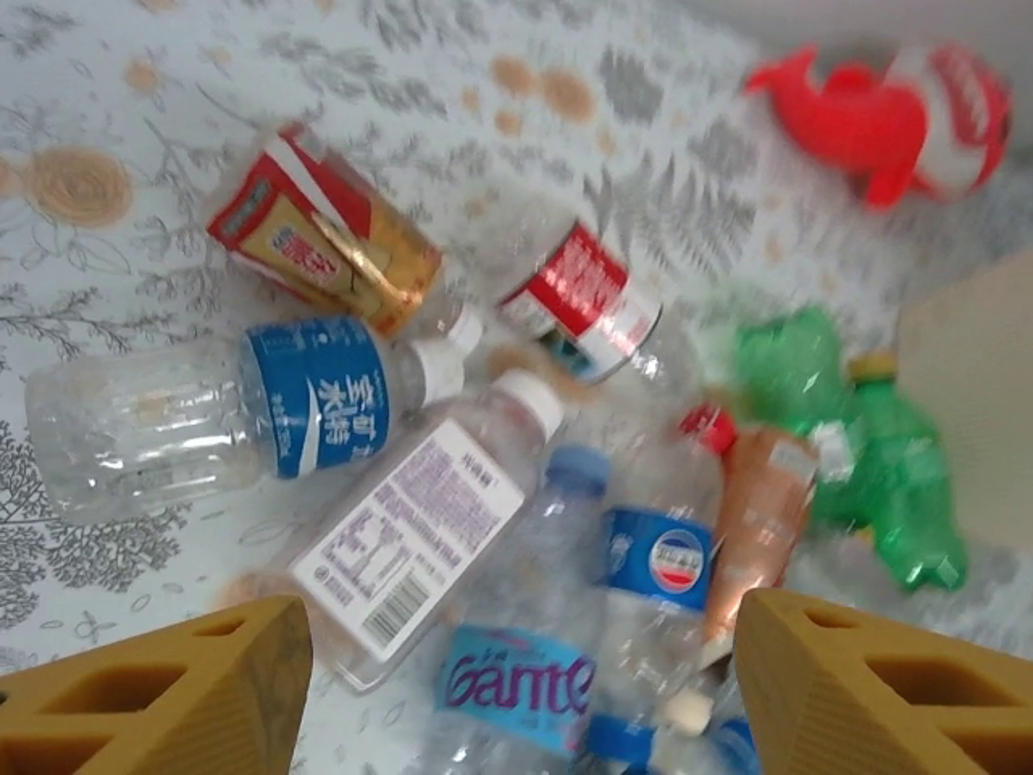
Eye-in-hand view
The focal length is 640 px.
### From the viewpoint of someone facing the lens, which side is the red toy on when compared to the blue-labelled bottle located at (518, 670), right or left?
left

### Would moving the red toy rightward in the camera view bring it horizontally closer to the blue-labelled bottle located at (518, 670)?
no

### With a depth crop keeping only points farther than some threshold, which of the blue-labelled bottle located at (518, 670) or the red toy could be kept while the other is removed?
the red toy

